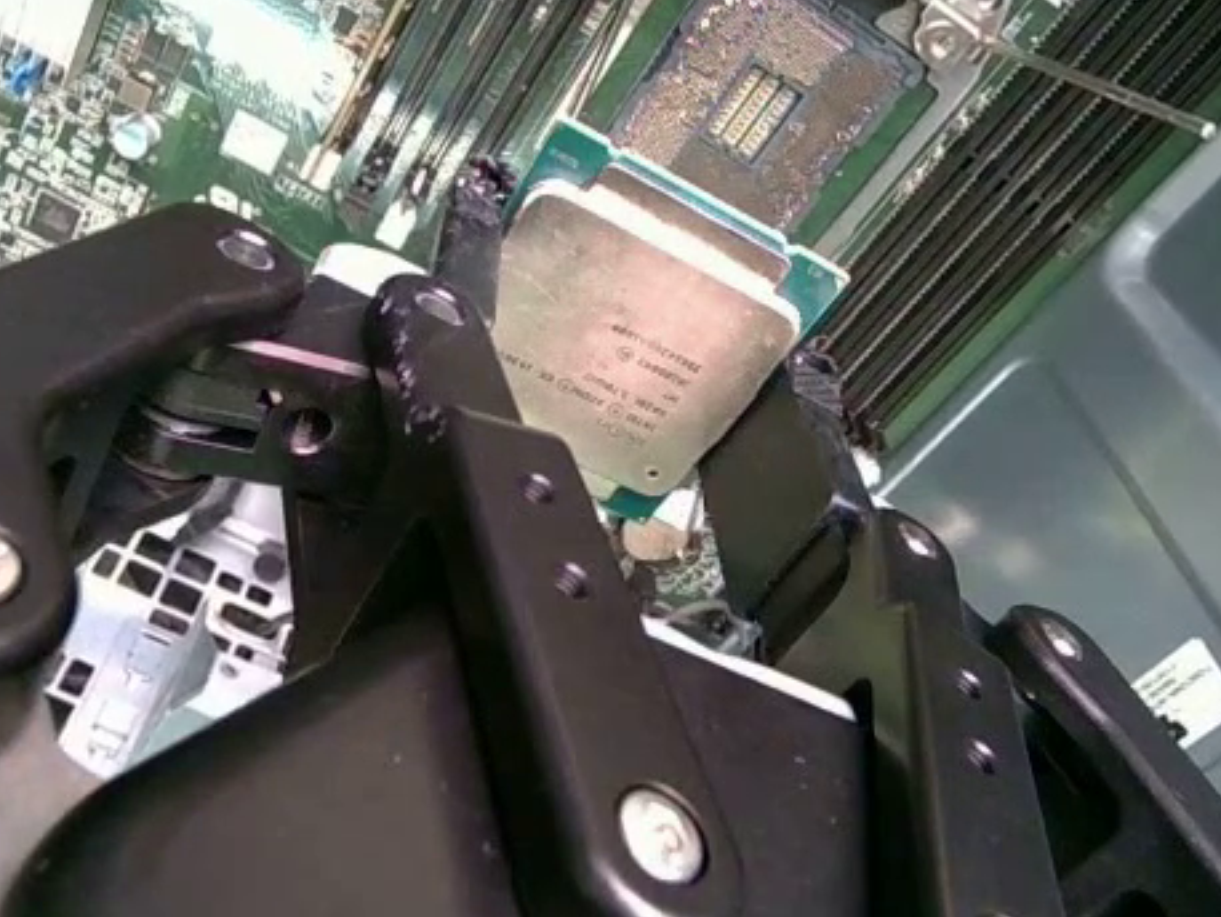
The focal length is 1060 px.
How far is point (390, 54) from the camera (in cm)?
23.5
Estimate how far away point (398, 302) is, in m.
0.112
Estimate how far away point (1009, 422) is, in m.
0.258
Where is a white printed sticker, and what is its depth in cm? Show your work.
Pixel: (1185, 689)
Edge pixels: (1165, 659), (1211, 728)
Size in pixels = √((1211 - 1165)² + (728 - 659)²) = 83 px
Actual size ≈ 1.4 cm
Distance from the camera = focal length × actual size / size in pixels = 1060 × 1.4 / 83 = 17.9 cm
